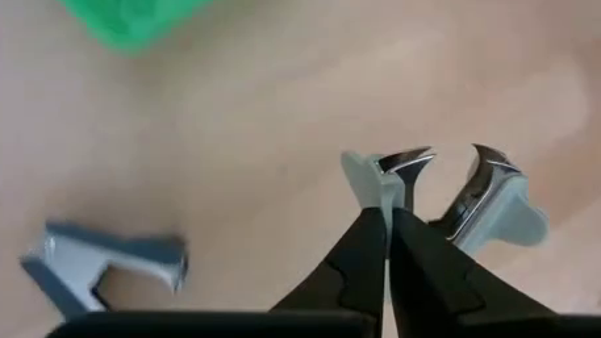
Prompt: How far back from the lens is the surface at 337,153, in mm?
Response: About 208 mm from the camera.

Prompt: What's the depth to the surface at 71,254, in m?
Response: I'd say 0.166 m.

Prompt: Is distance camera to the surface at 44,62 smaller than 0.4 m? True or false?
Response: true

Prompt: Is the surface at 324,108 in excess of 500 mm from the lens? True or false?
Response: false

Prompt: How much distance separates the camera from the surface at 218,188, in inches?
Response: Depth: 7.6 in.

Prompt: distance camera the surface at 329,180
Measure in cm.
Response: Its depth is about 20.8 cm.

